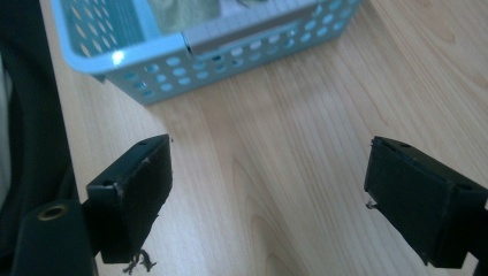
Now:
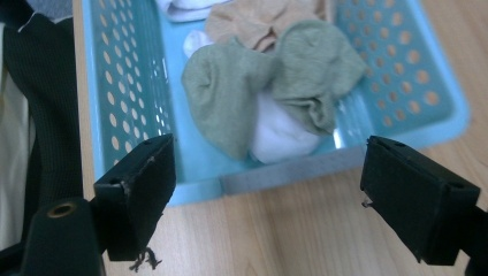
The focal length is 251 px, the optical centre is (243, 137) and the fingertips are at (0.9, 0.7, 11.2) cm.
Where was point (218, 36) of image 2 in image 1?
out of view
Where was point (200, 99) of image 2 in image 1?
[163, 2]
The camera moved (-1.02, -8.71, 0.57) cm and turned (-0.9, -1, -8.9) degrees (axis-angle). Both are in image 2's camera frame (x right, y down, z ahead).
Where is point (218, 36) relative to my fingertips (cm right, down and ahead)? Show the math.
In image 1: out of view, so can't triangulate
Depth ~ 21.9 cm
Right of the camera = (x - centre x) * depth / focal length = (218 - 243) * 21.9 / 251 = -2.2 cm
Down from the camera = (y - centre y) * depth / focal length = (36 - 137) * 21.9 / 251 = -8.8 cm
Offset = (right, down, depth) - fingertips = (-2.2, -8.8, 21.9) - (0.9, 0.7, 11.2) = (-3.1, -9.5, 10.7) cm
If I closed now, would that point be between the fingertips? no
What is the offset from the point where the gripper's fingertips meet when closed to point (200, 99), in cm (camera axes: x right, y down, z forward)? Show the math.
In image 1: (163, 2)
Lens distortion: small
Corrected for the turn = (163, 2) rotated by (0.9, 1, 8.9) degrees = (189, -13)
Parallax in y = -13 - 99 = -112 px
Pixels from centre = -13 - 137 = -150 px
Depth = (focal length * move down - pixels from centre * move ahead) / parallax = (251 * (-8.71) - (-150) * 0.57) / (-112) = (-2186.21 - (-85.5)) / (-112) = -2100.71 / (-112) = 18.8 cm
Right of the camera = (x - centre x) * depth / focal length = (200 - 243) * 18.8 / 251 = -3.2 cm
Down from the camera = (y - centre y) * depth / focal length = (99 - 137) * 18.8 / 251 = -2.8 cm
Offset = (right, down, depth) - fingertips = (-3.2, -2.8, 18.8) - (0.9, 0.7, 11.2) = (-4.1, -3.5, 7.6) cm
If I closed now, would that point be between the fingertips? no
